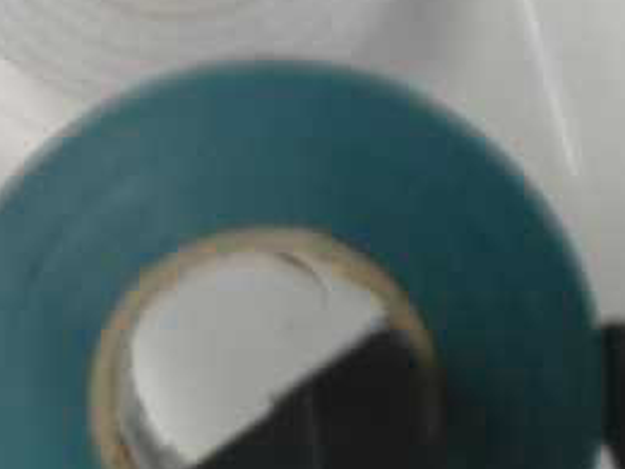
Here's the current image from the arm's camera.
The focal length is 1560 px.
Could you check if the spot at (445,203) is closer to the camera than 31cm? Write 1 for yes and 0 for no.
1
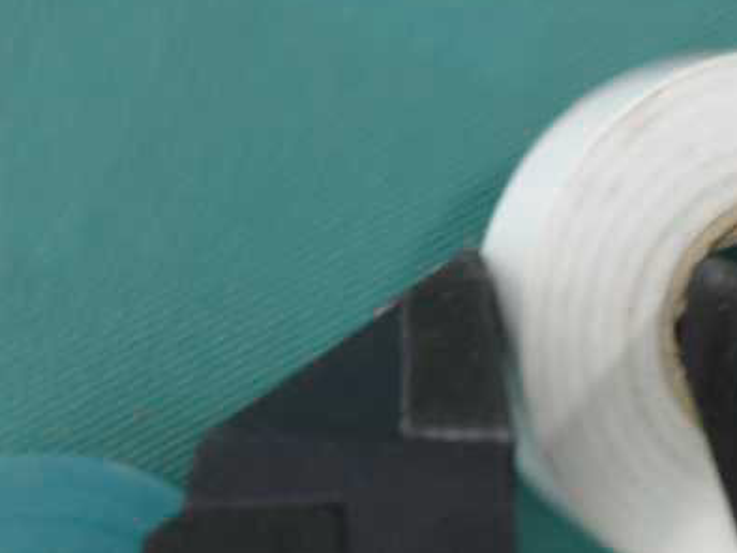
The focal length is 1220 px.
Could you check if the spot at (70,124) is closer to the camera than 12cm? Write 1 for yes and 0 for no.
0
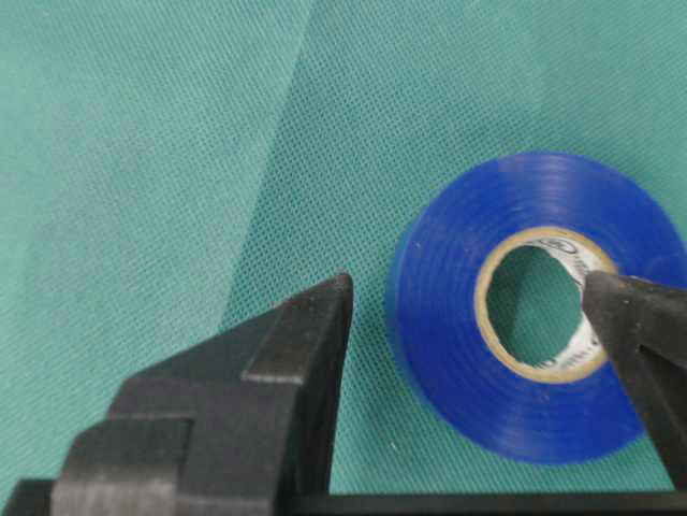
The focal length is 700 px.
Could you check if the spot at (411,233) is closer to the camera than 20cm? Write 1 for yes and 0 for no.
1
